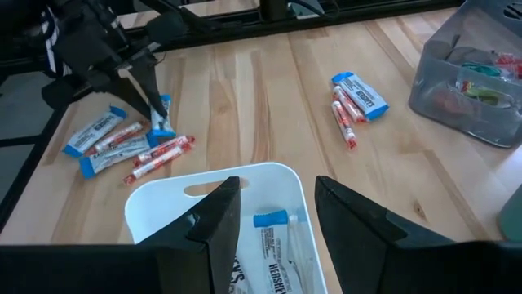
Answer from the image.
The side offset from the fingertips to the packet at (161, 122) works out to 14.1 centimeters left.
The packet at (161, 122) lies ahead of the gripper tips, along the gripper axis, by 24.0 centimeters.
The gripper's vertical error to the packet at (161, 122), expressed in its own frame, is 4.1 centimeters down.
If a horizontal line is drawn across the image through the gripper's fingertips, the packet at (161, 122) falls above it.
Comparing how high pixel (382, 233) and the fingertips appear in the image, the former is lower.
